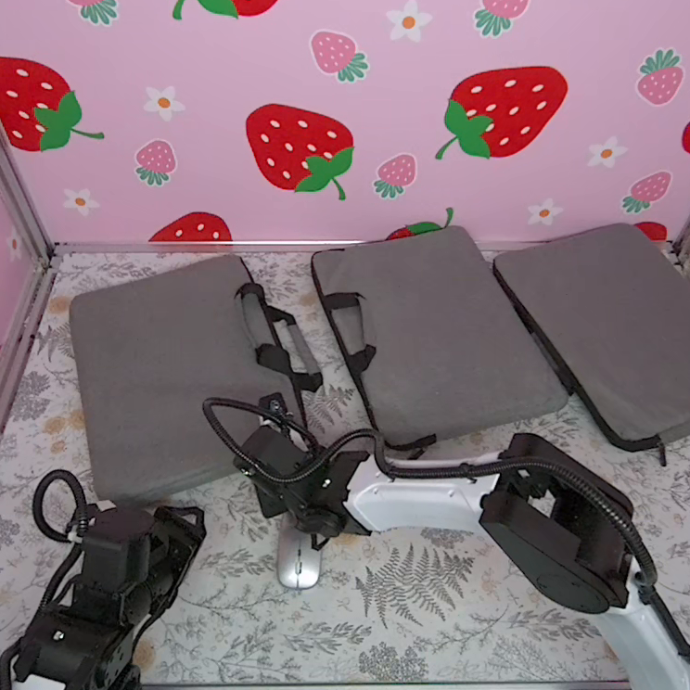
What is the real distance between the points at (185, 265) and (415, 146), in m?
0.451
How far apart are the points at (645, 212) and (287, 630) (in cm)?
93.1
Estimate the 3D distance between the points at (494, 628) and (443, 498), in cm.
34.3
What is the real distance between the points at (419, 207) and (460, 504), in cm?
74.3
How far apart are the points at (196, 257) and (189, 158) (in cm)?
18.2
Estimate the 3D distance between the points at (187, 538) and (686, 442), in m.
0.719
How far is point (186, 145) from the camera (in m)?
1.114
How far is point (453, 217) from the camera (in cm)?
122.6
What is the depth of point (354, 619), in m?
0.834
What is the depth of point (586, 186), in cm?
117.5
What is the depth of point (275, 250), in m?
1.229
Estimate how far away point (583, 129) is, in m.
1.092
